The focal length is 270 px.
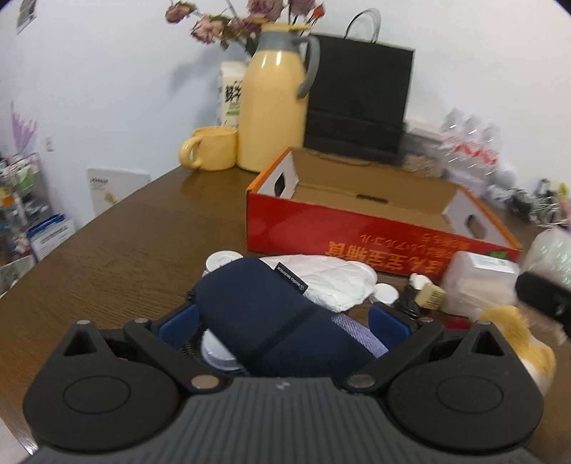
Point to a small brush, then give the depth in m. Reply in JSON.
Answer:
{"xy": [428, 294], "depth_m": 0.211}

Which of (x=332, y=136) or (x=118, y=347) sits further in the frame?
(x=332, y=136)

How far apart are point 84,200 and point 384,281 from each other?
1402mm

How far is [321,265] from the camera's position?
9.66 inches

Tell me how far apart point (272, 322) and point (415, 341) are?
0.332ft

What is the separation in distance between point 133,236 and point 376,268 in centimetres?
29.4

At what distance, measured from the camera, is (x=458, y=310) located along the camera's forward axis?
0.22 metres

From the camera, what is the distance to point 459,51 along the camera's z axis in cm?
46.5

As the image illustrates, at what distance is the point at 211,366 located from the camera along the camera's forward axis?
0.16 m

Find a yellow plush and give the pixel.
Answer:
(517, 339)

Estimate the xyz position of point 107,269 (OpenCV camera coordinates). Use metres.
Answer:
(-0.191, 0.034, 0.243)

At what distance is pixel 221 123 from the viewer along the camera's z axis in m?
0.56

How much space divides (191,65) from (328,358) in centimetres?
86.1

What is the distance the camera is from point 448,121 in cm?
57.1

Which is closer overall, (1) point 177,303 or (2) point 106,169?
(1) point 177,303

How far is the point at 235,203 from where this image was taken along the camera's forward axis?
1.308ft

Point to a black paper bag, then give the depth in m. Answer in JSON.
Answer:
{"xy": [357, 100], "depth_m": 0.537}

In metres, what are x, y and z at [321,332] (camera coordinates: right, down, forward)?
(0.024, 0.061, 0.165)

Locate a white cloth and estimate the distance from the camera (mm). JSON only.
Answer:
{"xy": [332, 282], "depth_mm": 212}

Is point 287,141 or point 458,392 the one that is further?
point 287,141

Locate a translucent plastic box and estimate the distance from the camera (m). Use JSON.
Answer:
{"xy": [478, 285], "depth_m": 0.204}

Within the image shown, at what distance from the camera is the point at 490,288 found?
0.20 m

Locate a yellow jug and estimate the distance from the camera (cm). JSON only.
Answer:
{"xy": [273, 107], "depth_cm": 45.3}
